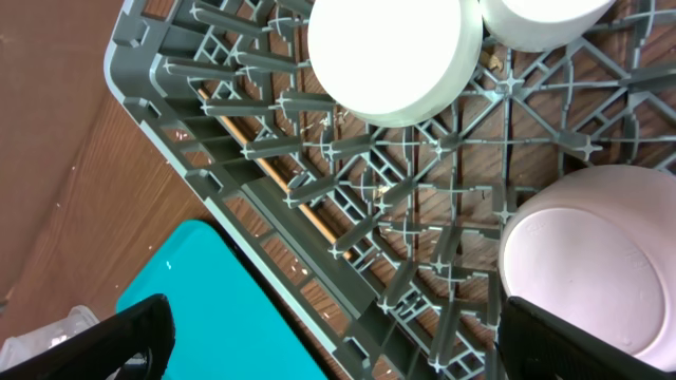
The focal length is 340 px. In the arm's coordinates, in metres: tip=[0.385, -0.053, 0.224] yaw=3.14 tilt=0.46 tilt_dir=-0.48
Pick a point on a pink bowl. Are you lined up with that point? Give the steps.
Pink bowl: pixel (587, 262)
Where the gripper would land: (442, 177)
Gap right in the picture ~ 0.088 m
Gap up in the picture ~ -0.021 m
Picture right, in the arm's axes = (cos(yaw), sin(yaw)) = (cos(3.14), sin(3.14)) = (-1.000, 0.002)
Picture up, in the arm's axes = (-sin(yaw), cos(yaw)) = (-0.002, -1.000)
Move = gap right * picture right + gap up * picture up = 0.088 * (-1.000, 0.002) + (-0.021) * (-0.002, -1.000) = (-0.088, 0.021) m
Target = tip + move = (0.385, -0.053) + (-0.088, 0.021) = (0.297, -0.032) m
Length of the move = sqrt((-0.088)**2 + 0.021**2) = 0.090 m
Lined up (within 0.02 m)? 0.090 >= 0.02, so no
